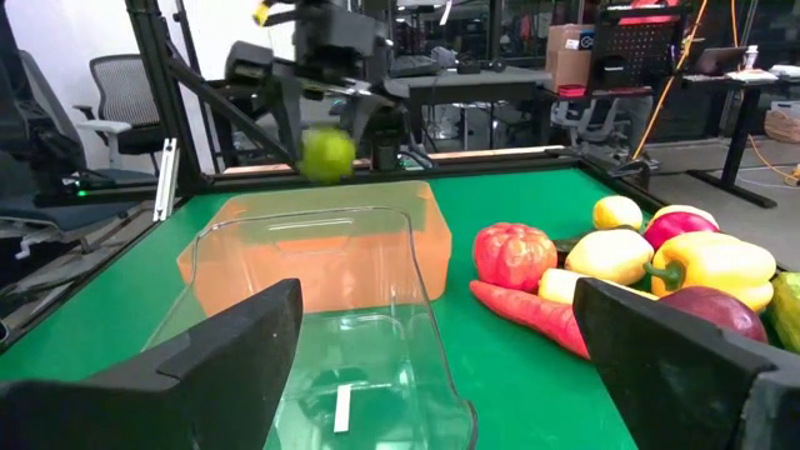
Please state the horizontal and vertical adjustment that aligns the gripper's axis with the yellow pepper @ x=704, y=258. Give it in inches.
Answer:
9.0 right and 3.3 down
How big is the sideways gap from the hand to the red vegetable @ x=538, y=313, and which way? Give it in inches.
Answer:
3.8 right
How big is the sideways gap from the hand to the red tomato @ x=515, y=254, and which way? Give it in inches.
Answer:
3.5 right
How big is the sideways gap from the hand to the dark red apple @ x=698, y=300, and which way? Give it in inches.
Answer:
7.7 right
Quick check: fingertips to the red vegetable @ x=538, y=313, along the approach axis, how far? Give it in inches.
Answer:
7.7
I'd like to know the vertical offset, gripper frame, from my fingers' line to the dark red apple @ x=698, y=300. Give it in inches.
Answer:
3.7 down
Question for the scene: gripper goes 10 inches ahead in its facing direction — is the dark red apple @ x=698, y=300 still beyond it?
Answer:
nope
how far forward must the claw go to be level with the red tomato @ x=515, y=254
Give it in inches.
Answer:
9.8
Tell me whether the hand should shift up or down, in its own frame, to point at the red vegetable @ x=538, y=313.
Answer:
down
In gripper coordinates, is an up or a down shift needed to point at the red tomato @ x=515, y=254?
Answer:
down
